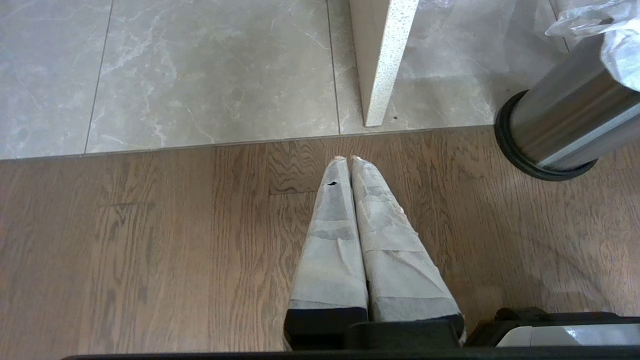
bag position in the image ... (x=620, y=44)
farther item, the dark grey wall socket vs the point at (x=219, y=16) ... no dark grey wall socket in view
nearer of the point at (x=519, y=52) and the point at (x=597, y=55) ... point at (x=597, y=55)
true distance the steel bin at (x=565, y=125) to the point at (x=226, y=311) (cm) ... 74.8
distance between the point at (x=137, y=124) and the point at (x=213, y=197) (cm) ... 28.2
